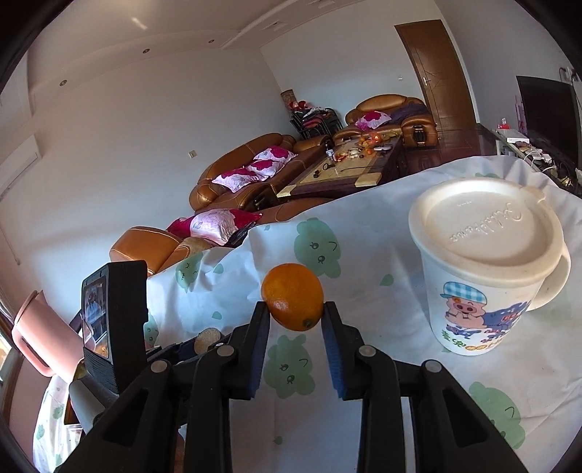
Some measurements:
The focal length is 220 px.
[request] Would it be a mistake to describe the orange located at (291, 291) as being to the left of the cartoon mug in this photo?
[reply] no
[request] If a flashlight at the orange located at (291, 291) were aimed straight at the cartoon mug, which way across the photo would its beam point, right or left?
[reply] right
